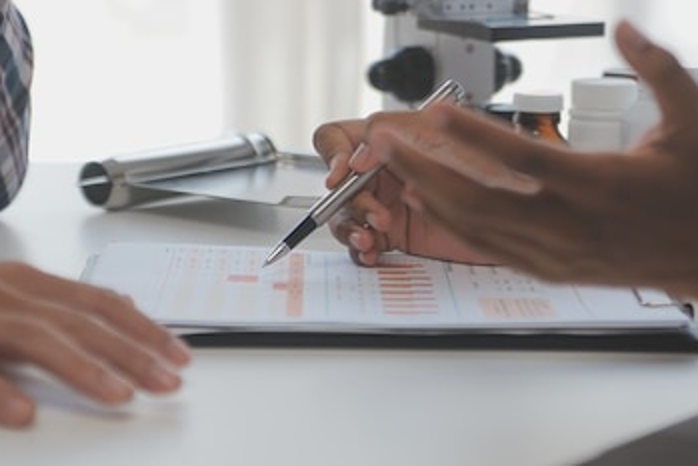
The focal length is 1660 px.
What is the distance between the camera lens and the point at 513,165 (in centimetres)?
81

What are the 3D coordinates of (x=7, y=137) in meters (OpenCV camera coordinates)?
(-0.30, -0.08, 1.45)

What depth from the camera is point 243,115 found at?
271 cm

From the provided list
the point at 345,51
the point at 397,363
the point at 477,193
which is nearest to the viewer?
the point at 477,193

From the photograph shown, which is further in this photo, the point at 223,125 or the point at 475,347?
the point at 223,125

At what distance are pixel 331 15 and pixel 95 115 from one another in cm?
43

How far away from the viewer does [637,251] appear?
0.83 meters

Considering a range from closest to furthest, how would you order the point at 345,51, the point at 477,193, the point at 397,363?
the point at 477,193, the point at 397,363, the point at 345,51

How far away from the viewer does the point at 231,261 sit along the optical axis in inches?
46.2

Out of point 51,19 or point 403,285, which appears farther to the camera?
point 51,19

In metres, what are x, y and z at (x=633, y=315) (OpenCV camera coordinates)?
(0.18, 0.05, 1.03)

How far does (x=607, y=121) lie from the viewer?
1296 millimetres

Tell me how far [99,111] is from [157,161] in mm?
1332

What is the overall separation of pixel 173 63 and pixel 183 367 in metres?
1.84

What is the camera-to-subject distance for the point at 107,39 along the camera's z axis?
8.89 feet

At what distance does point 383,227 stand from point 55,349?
0.36 metres

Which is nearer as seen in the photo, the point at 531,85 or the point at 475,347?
the point at 475,347

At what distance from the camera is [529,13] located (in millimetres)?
1683

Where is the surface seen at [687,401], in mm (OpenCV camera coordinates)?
(185, 92, 913)

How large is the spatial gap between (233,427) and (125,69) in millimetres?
1927

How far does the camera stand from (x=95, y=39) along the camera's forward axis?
2706 millimetres

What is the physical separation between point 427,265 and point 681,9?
1758 mm

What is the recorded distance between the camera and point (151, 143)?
274 cm
